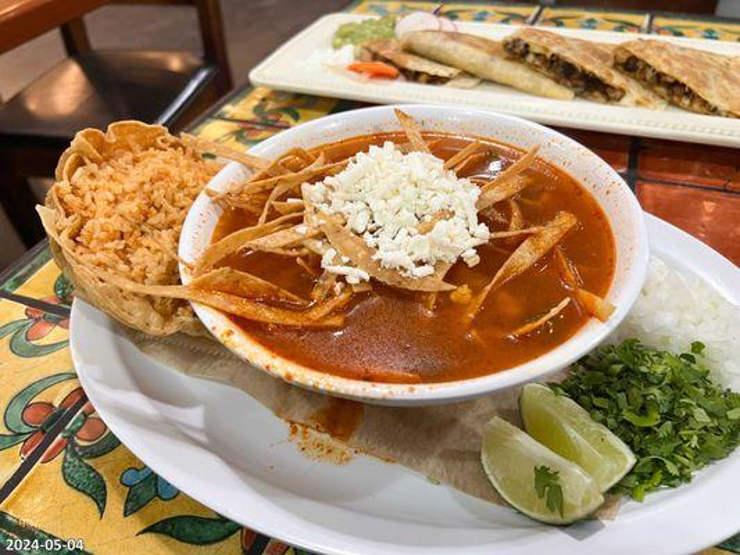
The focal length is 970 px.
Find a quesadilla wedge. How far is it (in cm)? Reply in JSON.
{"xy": [482, 61], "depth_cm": 57.5}
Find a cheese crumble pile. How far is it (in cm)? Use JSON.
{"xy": [403, 211], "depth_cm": 35.6}
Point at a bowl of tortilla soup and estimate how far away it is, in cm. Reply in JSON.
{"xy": [413, 255], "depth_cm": 34.3}
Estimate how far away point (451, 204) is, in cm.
36.0
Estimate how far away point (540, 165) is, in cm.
40.1
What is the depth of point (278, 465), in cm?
33.8
